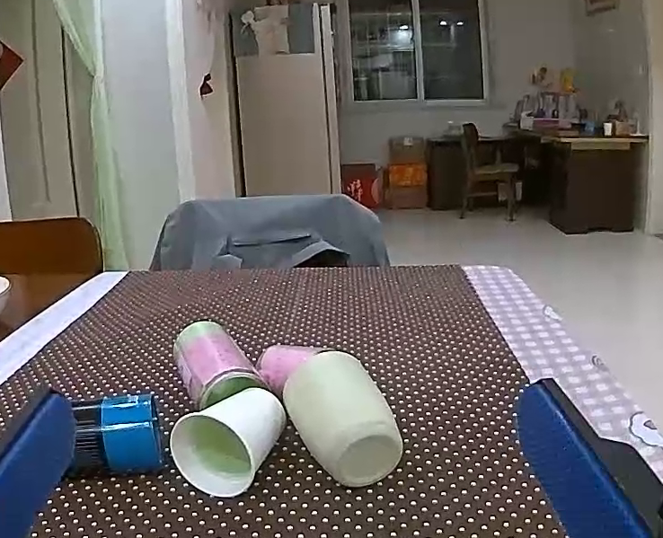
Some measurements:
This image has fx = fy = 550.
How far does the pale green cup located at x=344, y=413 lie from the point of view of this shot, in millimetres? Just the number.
405
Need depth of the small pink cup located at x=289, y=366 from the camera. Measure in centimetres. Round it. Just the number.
49
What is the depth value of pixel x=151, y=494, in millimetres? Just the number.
392
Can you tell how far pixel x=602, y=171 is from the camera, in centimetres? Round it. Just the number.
370
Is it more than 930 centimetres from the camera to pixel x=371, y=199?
no
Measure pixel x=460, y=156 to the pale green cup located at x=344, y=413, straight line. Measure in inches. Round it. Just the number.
180
